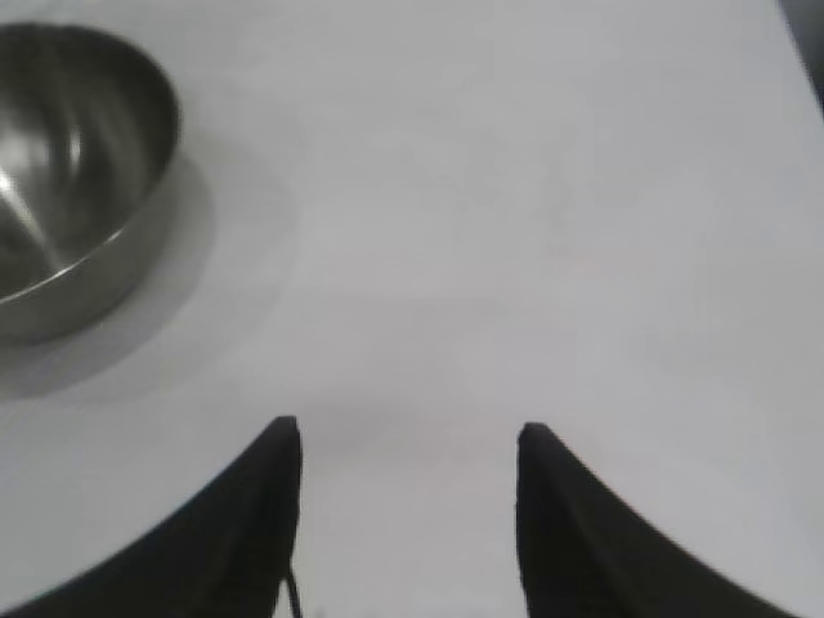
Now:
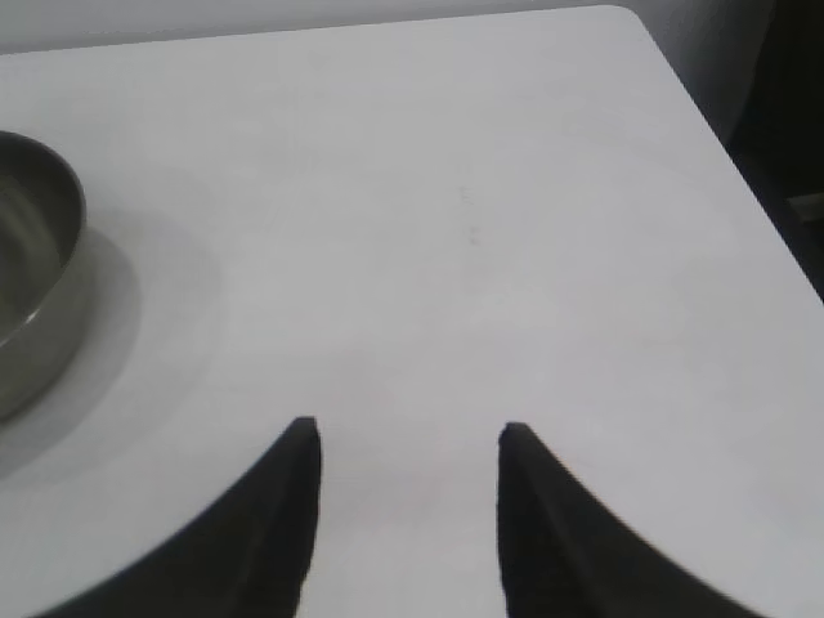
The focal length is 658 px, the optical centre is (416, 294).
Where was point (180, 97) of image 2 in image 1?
[287, 26]
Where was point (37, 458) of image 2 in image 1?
[95, 374]
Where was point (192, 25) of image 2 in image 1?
out of view
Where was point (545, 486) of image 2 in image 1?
on the gripper
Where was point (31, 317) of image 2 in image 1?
[113, 236]
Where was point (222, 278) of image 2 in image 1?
[300, 225]
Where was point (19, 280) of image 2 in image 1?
[103, 189]
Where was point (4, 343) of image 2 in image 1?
[83, 258]
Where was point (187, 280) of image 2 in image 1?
[266, 220]
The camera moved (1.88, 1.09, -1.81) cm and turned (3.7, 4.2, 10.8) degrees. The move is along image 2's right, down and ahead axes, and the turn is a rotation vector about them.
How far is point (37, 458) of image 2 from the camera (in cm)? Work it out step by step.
Match in image 1: (95, 374)
Lens distortion: small
Without the rotation = (95, 374) rotated by (-3.7, -4.2, -10.8) degrees = (55, 488)
Shift in y = 488 - 458 = 30 px
Pixels from centre = 488 - 294 = 194 px
Depth = (focal length * move down - pixels from centre * move ahead) / shift = (658 * 1.09 - 194 * (-1.81)) / 30 = (717.22 - (-351.14)) / 30 = 1068.36 / 30 = 35.6 cm
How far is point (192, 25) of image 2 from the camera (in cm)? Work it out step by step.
Match in image 1: out of view, so can't triangulate
Estimated depth: about 66.1 cm
